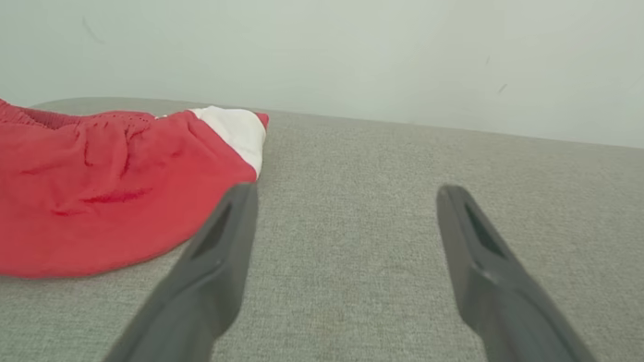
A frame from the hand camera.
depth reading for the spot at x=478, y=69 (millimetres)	633
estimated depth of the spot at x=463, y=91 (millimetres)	649
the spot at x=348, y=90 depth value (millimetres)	650
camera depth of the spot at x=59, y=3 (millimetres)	598
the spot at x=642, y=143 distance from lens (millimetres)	682
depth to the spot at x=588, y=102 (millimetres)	652
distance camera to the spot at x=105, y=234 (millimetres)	266
